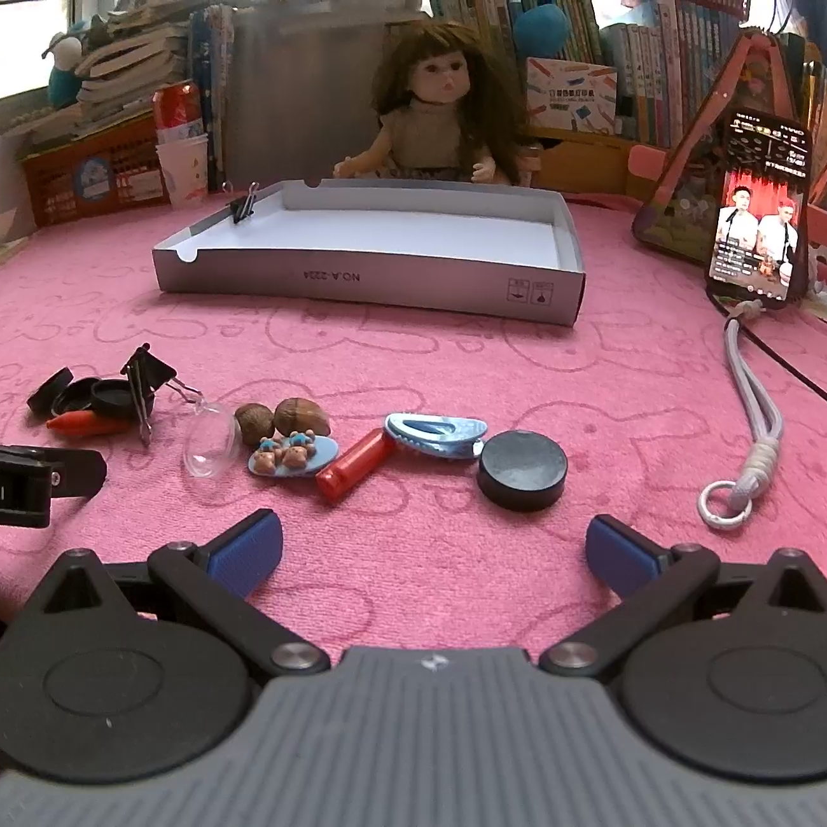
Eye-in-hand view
The side of the image the blue clip at (436, 434) must move toward to reach the bear charm is the left.
In this photo, the way the doll must go, left or right, to reach the small binder clip at (245, 204) is left.
In this shot, the vertical image direction of the doll with respect to the black puck is up.
the depth move for the phone to reach the grey lanyard, relative to the camera, is closer
If the robot picked up the small binder clip at (245, 204), it would carry it to the grey lanyard by moving it to the right in the frame.
the on-screen vertical direction for getting the small binder clip at (245, 204) to the blue clip at (436, 434) is down
If the blue clip at (436, 434) were picked up and set down at the phone, it would have traveled across the image to the right.
